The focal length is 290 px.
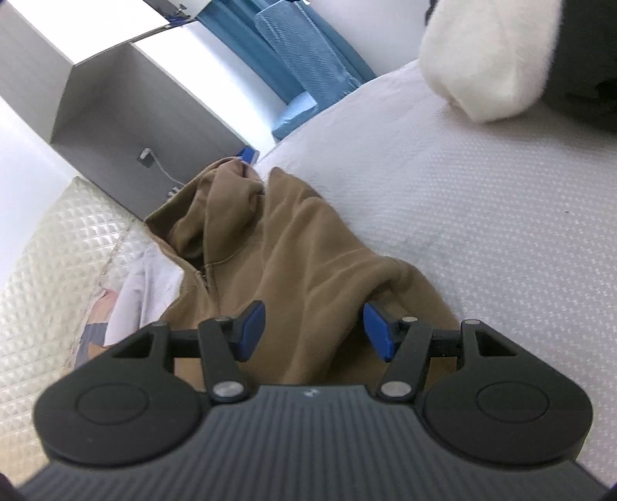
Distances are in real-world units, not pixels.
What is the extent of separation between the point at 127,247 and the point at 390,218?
1.143 m

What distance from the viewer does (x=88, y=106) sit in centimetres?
98.5

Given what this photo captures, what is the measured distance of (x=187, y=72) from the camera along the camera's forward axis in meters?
1.075

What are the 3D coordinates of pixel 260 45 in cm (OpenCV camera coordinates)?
(-33.6, -124.1, 145.3)

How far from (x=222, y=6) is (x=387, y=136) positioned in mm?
1790

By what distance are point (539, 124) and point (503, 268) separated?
14.0 cm

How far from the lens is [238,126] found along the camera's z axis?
3.995 feet

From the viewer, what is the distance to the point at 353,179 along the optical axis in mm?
318

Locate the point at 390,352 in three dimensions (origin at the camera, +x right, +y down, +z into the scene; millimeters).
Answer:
(26, 37, 91)

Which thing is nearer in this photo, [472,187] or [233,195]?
[472,187]

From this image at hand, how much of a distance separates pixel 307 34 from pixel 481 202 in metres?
1.228

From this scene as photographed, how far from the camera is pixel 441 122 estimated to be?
26.1 centimetres

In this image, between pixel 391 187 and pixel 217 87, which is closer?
pixel 391 187

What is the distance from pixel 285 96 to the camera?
164.7 cm

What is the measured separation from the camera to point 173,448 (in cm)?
3.8

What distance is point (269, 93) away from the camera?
1.575 meters

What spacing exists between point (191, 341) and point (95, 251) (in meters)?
1.163

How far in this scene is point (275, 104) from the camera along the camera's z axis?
61.54 inches

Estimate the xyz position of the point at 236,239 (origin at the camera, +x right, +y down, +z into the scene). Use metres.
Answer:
(-0.109, -0.007, 0.393)

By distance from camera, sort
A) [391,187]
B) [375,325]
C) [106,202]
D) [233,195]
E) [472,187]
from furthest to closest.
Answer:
[106,202] → [233,195] → [391,187] → [472,187] → [375,325]

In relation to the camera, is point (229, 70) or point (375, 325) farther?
point (229, 70)

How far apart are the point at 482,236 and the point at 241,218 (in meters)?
0.312

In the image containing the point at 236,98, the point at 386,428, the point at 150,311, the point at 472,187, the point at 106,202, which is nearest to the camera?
the point at 386,428
